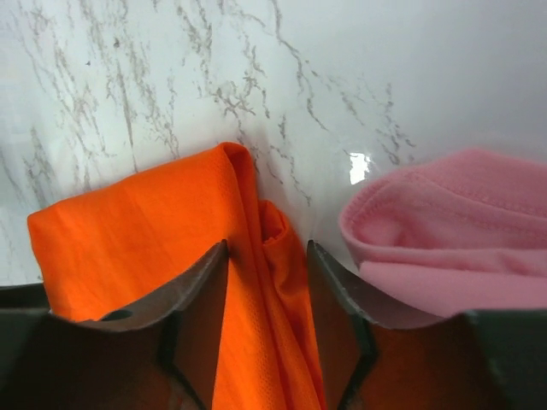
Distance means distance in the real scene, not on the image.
Straight-line distance, the spot at pixel (332, 375) to the spot at pixel (17, 137): 14.6 in.
Of the spot at pixel (91, 141) and the spot at pixel (207, 145), the one sitting further away is the spot at pixel (91, 141).
The range from the camera to the spot at pixel (332, 375) is 3.4 in.
